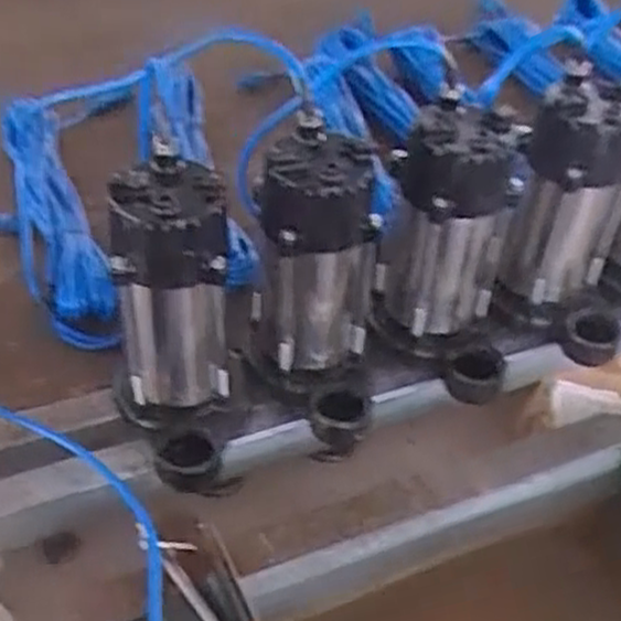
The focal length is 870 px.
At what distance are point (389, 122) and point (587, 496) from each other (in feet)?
1.793

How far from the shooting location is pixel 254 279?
3.000ft

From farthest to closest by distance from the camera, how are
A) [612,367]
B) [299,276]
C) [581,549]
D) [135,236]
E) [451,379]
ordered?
[612,367], [581,549], [451,379], [299,276], [135,236]

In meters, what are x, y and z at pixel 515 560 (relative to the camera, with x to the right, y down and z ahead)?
(0.257, 0.313, 1.067)

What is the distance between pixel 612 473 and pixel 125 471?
0.451 m

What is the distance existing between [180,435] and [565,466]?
1.163 ft

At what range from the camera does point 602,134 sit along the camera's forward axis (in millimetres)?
759

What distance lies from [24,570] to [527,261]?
1.029 metres

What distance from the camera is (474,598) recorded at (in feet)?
3.539

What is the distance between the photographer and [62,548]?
1.425m

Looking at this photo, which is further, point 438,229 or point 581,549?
point 581,549

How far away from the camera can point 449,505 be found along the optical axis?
0.742 meters

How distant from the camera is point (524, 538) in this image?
106.2 centimetres

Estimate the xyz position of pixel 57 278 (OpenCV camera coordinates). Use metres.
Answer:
(-0.259, -0.032, 0.886)

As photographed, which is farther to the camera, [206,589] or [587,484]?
[587,484]

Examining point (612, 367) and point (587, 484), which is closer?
point (587, 484)

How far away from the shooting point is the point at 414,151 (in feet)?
2.459

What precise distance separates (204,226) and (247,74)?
22.76 inches

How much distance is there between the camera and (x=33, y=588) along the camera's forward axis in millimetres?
1437

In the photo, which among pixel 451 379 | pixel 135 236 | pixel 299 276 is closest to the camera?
pixel 135 236

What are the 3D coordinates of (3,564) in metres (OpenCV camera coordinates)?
(-0.522, 0.430, 1.424)

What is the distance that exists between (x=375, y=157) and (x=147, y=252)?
0.648 feet

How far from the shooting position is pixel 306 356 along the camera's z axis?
78.5cm
